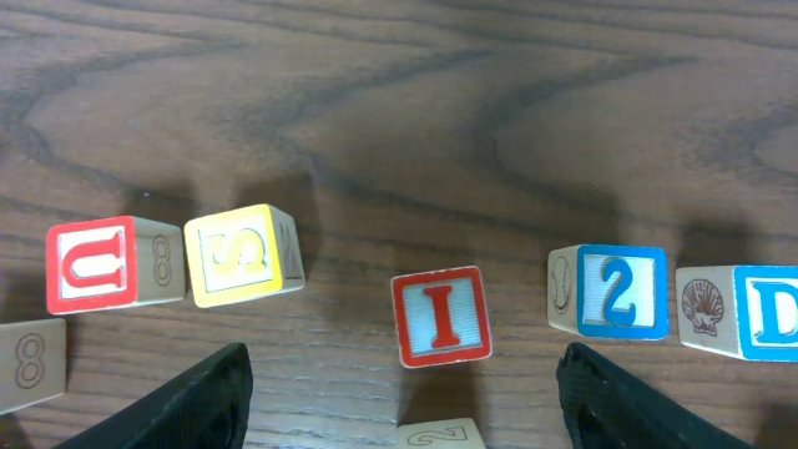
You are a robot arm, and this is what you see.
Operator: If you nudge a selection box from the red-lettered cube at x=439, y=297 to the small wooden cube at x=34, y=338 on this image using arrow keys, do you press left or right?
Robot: left
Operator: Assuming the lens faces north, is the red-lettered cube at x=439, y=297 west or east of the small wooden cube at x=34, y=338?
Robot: east
